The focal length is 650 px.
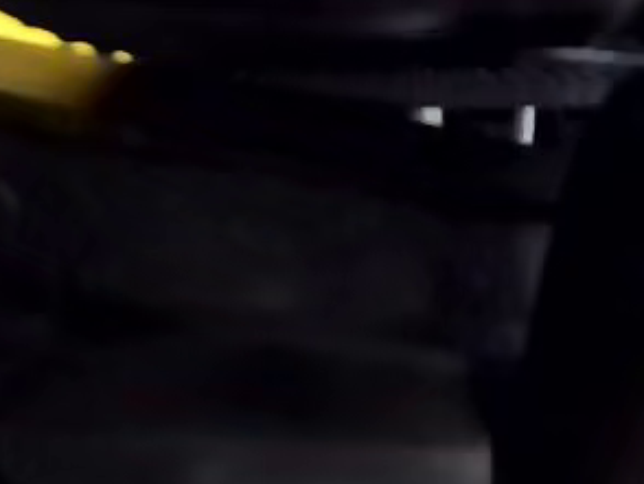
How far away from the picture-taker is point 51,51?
10.8 cm

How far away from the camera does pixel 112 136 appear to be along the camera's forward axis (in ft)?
0.292

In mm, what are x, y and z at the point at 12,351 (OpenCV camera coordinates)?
(-43, 16, 102)

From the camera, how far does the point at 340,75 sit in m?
0.070

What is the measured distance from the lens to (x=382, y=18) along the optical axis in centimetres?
5.3

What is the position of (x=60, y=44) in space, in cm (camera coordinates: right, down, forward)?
(-3.8, -2.9, 10.4)

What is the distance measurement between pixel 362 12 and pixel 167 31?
0.019 metres

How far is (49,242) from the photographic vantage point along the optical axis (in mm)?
96

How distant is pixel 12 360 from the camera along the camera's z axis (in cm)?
10.3

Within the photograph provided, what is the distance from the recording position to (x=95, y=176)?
9.3cm

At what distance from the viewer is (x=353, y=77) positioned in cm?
7.1

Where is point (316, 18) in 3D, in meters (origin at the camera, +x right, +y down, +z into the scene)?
(0.000, -0.018, 0.054)

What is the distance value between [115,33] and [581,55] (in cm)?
4.3

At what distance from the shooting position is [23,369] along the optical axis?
103 mm
